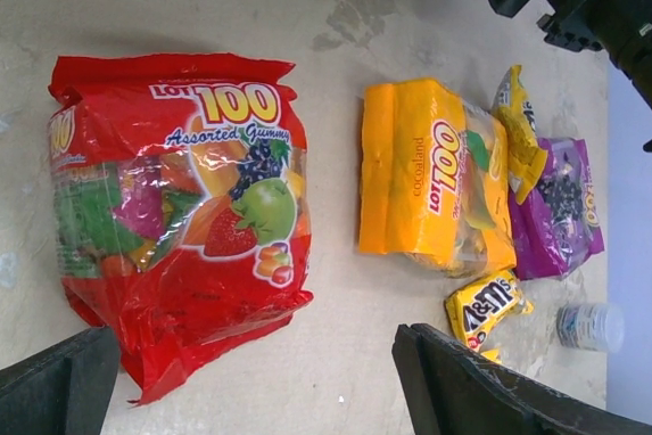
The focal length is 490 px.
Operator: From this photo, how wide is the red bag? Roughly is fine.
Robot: Around 5 in across.
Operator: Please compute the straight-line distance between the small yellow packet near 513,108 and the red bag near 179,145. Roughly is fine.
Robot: About 14 in.
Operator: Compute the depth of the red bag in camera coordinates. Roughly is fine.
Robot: 8 in or so.
